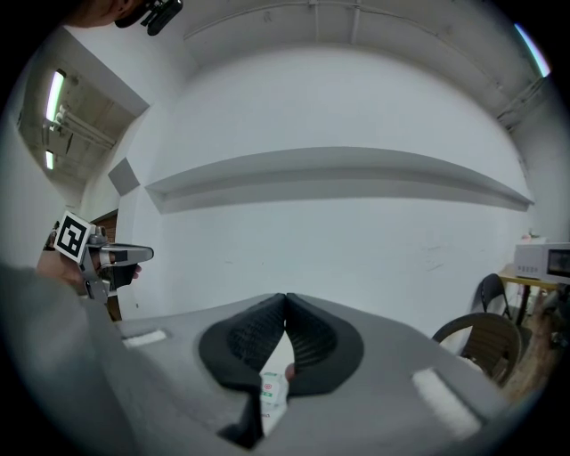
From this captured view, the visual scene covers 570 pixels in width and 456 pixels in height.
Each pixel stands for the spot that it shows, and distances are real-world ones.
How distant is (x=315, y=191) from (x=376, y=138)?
0.358 meters

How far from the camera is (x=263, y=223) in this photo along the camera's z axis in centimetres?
62.8

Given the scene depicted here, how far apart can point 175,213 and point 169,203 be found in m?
0.112

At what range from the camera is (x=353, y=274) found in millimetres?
543

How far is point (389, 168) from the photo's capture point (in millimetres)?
565

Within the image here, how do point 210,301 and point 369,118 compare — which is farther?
point 210,301

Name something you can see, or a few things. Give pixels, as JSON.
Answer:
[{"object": "pack", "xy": [270, 392]}]

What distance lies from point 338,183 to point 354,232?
238 millimetres

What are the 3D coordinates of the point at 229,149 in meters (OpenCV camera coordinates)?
(-0.247, -0.347, 0.520)

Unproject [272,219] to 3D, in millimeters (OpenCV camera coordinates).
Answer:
(-62, -38, 625)

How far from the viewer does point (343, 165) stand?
1.893ft

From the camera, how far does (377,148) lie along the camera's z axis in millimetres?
432

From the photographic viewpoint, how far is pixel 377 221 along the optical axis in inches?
21.91

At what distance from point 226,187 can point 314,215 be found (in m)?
0.488

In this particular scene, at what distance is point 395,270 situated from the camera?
0.515 m

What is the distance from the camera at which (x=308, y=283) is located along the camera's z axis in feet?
1.856
